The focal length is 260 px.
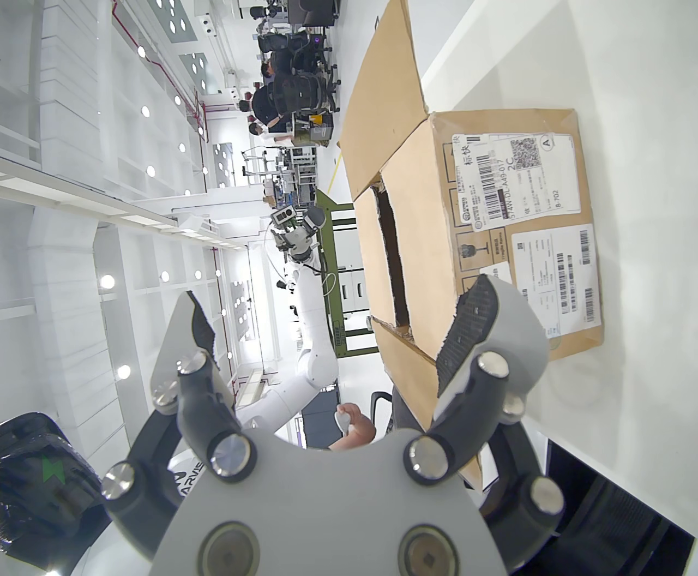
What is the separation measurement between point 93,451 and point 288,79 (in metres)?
6.350

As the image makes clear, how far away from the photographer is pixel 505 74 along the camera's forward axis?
297 mm

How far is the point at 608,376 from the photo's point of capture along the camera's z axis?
23.6 centimetres

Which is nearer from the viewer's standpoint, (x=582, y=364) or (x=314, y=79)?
(x=582, y=364)

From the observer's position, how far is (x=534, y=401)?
33.8 centimetres

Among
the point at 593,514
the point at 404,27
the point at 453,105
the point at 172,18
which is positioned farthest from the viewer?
the point at 172,18

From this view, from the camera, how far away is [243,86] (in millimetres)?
5777

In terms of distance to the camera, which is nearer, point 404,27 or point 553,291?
point 404,27

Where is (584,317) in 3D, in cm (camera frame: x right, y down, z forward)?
(24.3, 4.0, 23.9)

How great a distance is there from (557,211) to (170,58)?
8122 millimetres

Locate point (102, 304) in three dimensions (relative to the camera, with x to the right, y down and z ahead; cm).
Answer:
(-425.2, 50.9, 449.9)

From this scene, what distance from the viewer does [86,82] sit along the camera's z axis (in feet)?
12.389

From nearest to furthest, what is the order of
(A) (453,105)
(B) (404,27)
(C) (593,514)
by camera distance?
1. (B) (404,27)
2. (A) (453,105)
3. (C) (593,514)

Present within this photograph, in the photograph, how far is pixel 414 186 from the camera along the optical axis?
260 millimetres

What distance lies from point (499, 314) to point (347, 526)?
68 mm

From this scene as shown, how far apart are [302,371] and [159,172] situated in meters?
6.642

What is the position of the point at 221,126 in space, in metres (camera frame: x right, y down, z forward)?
(-2.931, -3.757, 6.349)

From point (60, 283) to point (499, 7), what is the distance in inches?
223.24

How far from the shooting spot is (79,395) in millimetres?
3750

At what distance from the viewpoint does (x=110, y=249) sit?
468.6 cm

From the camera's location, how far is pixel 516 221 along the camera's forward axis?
8.76 inches

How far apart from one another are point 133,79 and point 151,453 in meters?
7.278
